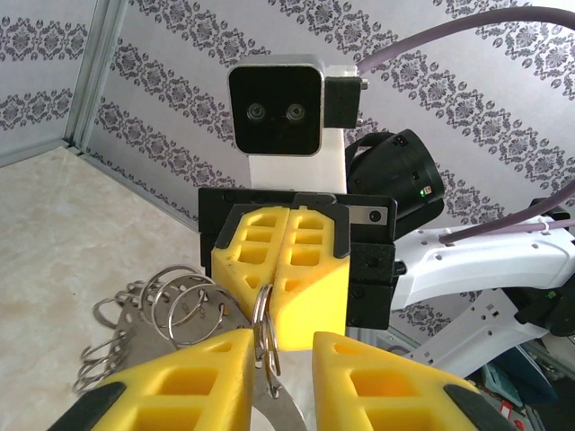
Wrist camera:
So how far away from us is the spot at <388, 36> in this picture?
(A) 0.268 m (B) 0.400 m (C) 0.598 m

(C)

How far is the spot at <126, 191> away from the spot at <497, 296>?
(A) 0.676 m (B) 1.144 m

(A)

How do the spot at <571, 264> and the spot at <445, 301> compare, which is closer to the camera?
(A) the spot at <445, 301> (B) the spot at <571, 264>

(B)

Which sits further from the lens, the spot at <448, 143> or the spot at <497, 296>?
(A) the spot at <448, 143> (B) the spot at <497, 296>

(A)

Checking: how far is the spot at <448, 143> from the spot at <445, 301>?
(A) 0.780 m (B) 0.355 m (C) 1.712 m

(B)

